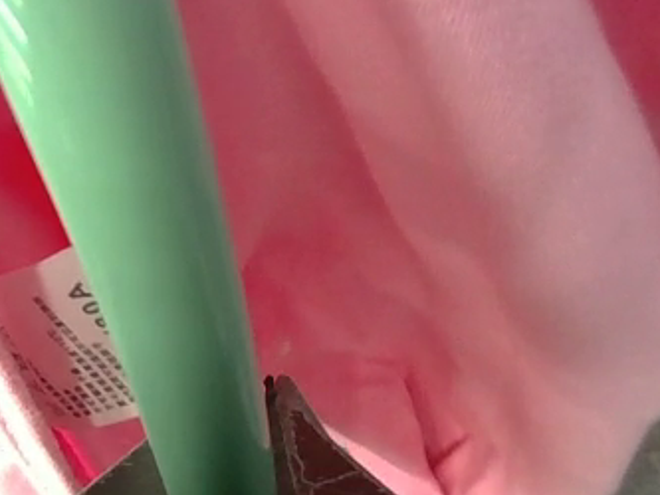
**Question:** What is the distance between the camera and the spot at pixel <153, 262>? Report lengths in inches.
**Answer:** Maybe 2.5 in.

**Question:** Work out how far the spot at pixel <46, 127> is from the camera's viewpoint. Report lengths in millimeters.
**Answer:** Depth: 58 mm.

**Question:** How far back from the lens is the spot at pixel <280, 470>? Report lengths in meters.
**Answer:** Estimated at 0.099 m.

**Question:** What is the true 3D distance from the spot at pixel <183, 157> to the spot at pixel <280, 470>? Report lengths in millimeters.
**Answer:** It comes to 52 mm.

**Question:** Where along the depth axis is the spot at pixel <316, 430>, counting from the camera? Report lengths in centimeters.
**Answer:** It's 11.4 cm away.

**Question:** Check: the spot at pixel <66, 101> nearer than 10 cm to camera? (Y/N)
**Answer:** Y

